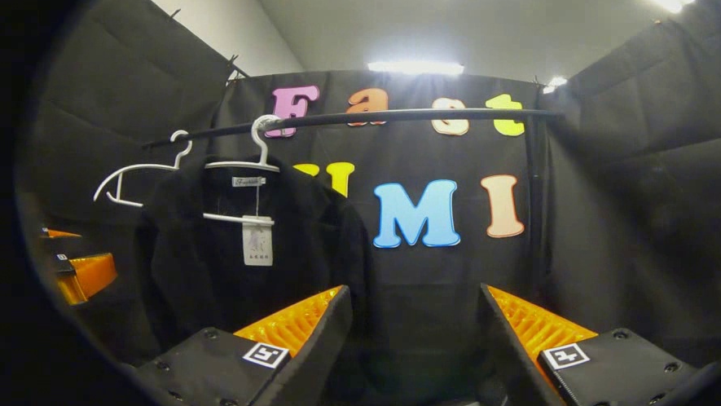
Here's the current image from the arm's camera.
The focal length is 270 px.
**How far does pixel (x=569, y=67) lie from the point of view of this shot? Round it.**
I'd estimate 180 cm.

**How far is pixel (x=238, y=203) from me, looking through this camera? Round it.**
40 cm or so.

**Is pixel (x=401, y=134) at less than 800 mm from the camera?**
no

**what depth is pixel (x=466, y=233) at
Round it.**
Around 95 cm.

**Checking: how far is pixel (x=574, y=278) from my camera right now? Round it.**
Its depth is about 65 cm.

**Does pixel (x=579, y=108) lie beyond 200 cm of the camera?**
no

